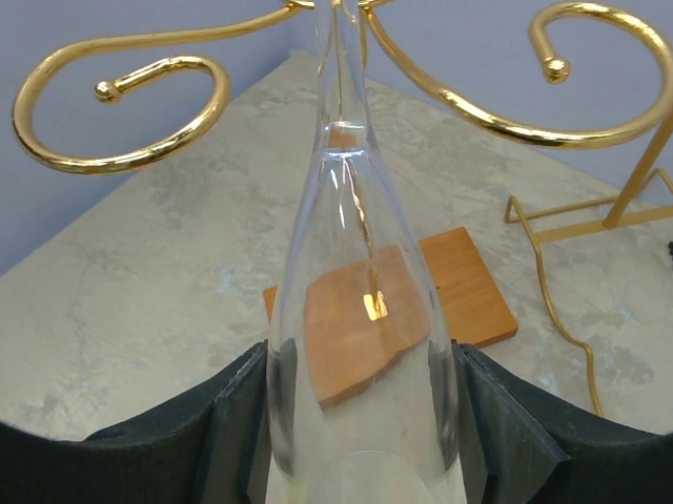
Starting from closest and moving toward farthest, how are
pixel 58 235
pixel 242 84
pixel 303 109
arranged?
1. pixel 58 235
2. pixel 303 109
3. pixel 242 84

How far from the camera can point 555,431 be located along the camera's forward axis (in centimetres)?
6.9

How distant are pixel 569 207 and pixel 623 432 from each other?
46.0cm

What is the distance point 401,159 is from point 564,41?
0.211 metres

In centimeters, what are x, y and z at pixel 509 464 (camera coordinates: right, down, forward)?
(3.3, 4.0, 8.3)

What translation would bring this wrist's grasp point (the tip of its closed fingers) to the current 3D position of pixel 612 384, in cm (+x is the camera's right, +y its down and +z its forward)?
(22.7, 7.7, 22.4)

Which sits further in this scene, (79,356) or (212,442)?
(79,356)

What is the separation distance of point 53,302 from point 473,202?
470 millimetres

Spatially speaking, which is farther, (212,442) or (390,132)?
(390,132)

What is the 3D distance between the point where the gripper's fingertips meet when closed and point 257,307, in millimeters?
336

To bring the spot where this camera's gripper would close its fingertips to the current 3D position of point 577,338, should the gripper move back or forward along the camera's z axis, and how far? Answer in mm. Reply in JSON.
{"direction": "forward", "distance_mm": 250}

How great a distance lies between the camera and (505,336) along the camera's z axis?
395 millimetres

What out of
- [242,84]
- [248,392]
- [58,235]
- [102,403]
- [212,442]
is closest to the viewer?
[212,442]

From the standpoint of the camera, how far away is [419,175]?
53.2cm

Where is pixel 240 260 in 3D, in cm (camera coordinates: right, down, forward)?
(-10.3, 1.0, 50.4)

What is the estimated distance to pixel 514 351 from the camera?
1.313 ft

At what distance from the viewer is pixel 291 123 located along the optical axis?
615 mm

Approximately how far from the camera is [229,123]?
634 millimetres

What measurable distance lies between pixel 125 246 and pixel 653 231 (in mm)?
575

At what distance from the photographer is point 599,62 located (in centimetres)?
41.0

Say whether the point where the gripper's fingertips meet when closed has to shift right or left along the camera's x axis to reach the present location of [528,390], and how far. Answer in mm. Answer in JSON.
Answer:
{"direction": "right", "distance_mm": 32}

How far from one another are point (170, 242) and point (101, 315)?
105 mm

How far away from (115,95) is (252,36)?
2.028 feet

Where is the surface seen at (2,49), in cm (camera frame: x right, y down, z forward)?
(-32.4, -19.7, 46.9)

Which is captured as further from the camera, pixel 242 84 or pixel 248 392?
pixel 242 84

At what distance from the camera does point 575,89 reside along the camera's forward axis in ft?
1.458

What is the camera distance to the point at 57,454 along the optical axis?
0.142 ft
